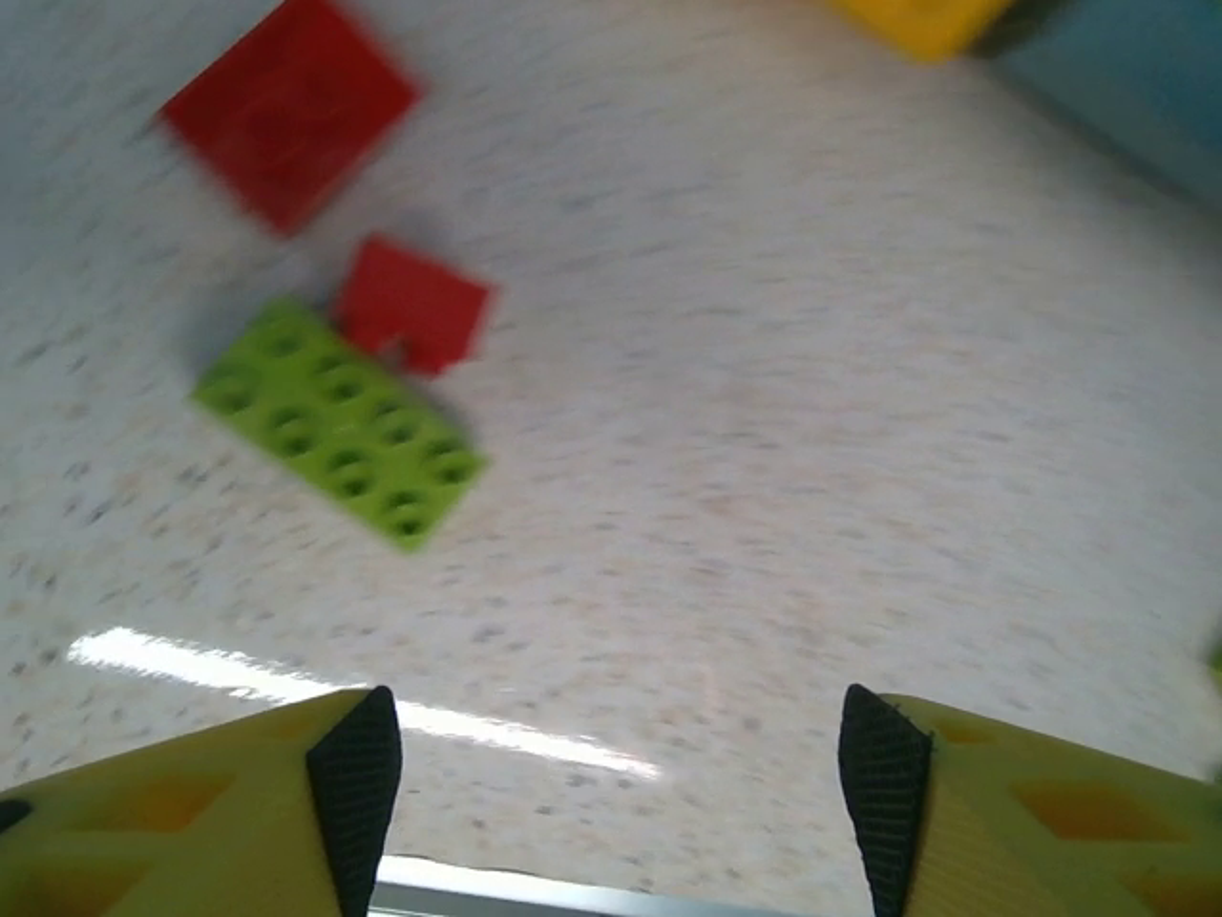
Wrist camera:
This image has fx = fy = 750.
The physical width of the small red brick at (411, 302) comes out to 3.0 centimeters.
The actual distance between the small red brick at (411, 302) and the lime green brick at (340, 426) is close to 3.4 centimeters.
